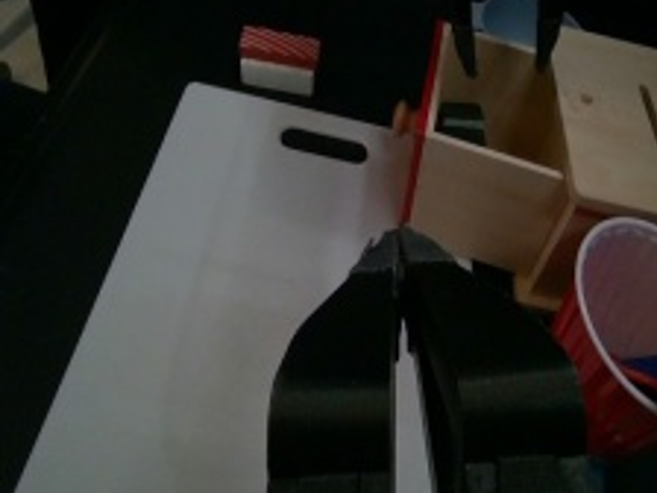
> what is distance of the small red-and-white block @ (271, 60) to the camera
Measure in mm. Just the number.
398
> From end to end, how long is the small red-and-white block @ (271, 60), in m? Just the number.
0.065
